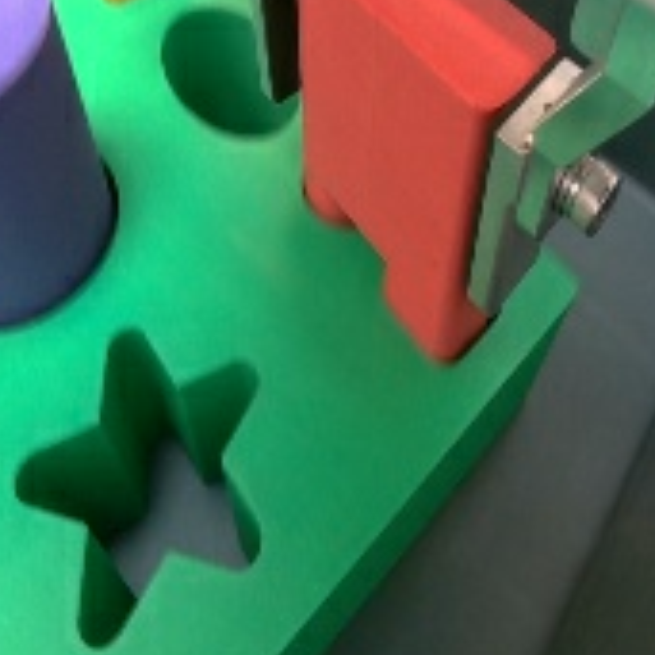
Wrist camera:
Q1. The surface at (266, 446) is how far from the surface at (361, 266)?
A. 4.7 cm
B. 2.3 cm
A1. A.

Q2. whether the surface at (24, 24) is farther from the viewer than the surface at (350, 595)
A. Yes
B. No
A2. B.

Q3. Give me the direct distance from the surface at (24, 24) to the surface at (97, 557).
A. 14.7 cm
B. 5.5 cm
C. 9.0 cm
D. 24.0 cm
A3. C.

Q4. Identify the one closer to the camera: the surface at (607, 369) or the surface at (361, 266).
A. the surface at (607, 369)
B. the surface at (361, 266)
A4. B.

